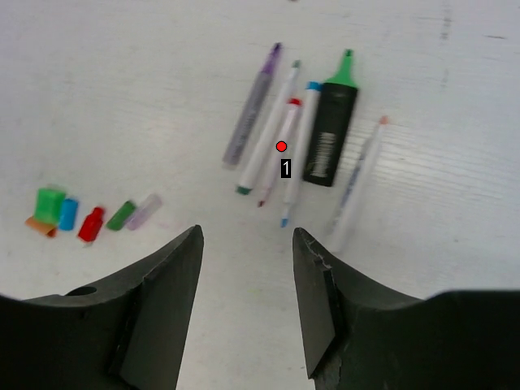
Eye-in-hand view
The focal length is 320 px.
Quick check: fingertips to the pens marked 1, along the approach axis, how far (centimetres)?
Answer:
10.5
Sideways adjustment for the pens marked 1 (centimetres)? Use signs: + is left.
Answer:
-2.2
